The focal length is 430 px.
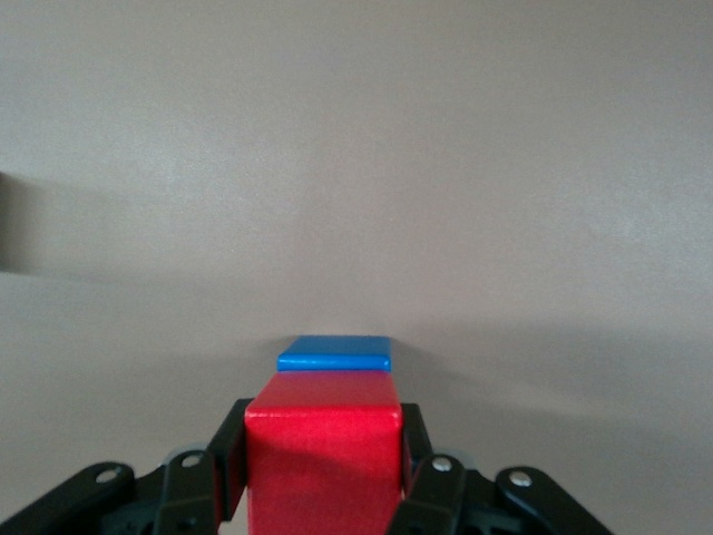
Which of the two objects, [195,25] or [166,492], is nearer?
[166,492]

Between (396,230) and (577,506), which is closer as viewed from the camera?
(577,506)

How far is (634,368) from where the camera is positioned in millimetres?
225

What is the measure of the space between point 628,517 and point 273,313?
220 mm

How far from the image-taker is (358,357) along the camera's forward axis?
0.622ft

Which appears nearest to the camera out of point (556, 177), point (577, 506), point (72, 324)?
point (577, 506)

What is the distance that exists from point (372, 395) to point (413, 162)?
0.430 feet

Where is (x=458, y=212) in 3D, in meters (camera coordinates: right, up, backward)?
(0.052, 0.030, -0.228)

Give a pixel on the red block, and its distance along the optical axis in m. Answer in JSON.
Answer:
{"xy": [324, 458], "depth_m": 0.135}

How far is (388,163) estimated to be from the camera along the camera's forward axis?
0.230 meters

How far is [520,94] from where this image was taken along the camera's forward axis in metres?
0.224

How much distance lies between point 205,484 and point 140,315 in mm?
162

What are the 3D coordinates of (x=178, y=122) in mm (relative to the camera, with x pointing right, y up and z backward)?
(-100, 81, -237)

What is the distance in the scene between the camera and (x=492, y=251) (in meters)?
0.228

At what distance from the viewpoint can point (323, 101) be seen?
0.231 metres

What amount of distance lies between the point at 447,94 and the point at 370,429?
17.5 centimetres

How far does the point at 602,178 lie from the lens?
223 mm

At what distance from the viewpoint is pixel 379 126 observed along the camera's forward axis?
0.230 meters
